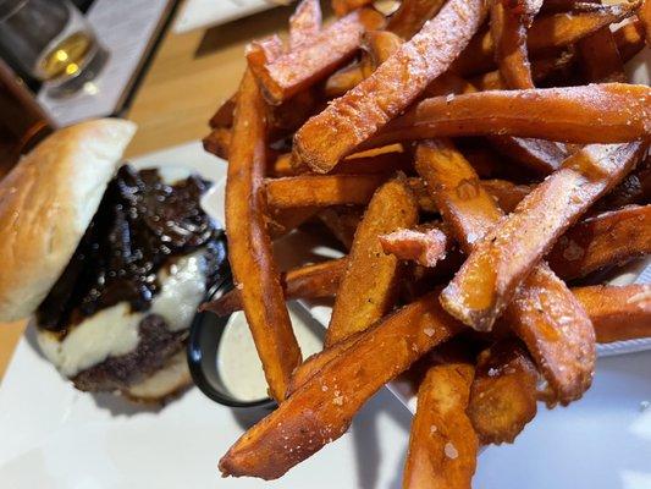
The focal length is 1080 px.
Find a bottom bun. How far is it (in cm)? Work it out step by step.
Location: (163, 382)
Edges: (132, 400), (187, 367)
Span in the image = sqrt((187 - 132)**2 + (400 - 367)**2) = 64 px
True span ~ 2.9 cm
Depth = focal length * true span / span in the image = 1080 * 2.9 / 64 = 48.9 cm
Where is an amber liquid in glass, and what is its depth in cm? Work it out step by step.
Location: (65, 56)
Edges: (40, 76), (90, 38)
Span in the image = sqrt((90 - 40)**2 + (76 - 38)**2) = 63 px
True span ~ 4.2 cm
Depth = focal length * true span / span in the image = 1080 * 4.2 / 63 = 72.0 cm
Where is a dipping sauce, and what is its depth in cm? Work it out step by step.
Location: (247, 358)
Edges: (220, 377), (313, 319)
Span in the image = sqrt((313 - 220)**2 + (377 - 319)**2) = 110 px
True span ~ 4.8 cm
Depth = focal length * true span / span in the image = 1080 * 4.8 / 110 = 47.1 cm
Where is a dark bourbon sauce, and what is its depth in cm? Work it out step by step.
Location: (132, 246)
Edges: (42, 327), (205, 182)
Span in the image = sqrt((205 - 42)**2 + (327 - 182)**2) = 218 px
True span ~ 10.0 cm
Depth = focal length * true span / span in the image = 1080 * 10.0 / 218 = 49.5 cm
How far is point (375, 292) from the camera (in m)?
0.359
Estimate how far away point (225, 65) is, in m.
0.644
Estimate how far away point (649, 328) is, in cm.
33.5
